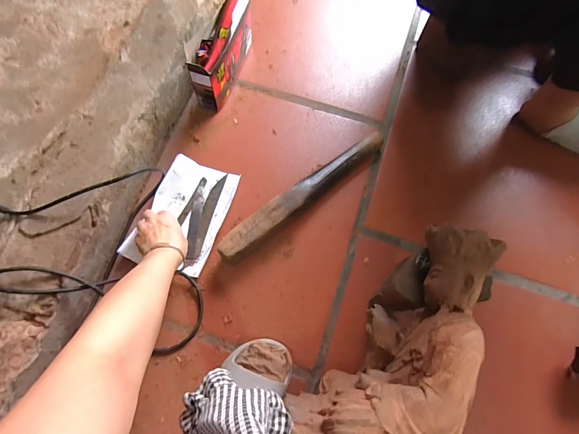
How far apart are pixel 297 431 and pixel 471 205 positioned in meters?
0.532

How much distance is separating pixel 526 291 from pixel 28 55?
1114 millimetres

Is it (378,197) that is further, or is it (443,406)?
(378,197)

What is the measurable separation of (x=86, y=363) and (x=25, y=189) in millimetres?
448

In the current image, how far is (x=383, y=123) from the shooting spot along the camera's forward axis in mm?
715

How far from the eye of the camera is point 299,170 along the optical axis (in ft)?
2.159

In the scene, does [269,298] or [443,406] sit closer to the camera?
[443,406]

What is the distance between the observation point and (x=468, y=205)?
0.645 meters

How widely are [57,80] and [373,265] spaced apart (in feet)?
2.429

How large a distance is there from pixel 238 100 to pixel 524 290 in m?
0.675

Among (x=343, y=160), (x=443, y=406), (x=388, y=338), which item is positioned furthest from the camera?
(x=343, y=160)

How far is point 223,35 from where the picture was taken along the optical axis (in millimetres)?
655

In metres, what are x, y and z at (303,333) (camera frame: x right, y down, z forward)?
(0.023, 0.194, 0.542)

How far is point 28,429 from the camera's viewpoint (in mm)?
174

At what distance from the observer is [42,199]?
1.718 ft

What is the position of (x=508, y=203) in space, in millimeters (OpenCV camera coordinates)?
(433, -26, 646)

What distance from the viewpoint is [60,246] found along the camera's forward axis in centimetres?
49.7

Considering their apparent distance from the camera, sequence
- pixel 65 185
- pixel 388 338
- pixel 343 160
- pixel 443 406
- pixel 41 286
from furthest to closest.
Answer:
pixel 343 160, pixel 65 185, pixel 41 286, pixel 388 338, pixel 443 406

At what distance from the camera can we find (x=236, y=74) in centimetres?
73.7

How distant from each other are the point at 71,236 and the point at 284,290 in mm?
348

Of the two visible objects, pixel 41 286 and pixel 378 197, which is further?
pixel 378 197

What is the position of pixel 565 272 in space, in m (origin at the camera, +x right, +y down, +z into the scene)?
(0.514, 0.104, 0.608)

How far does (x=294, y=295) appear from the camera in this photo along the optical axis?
565 mm
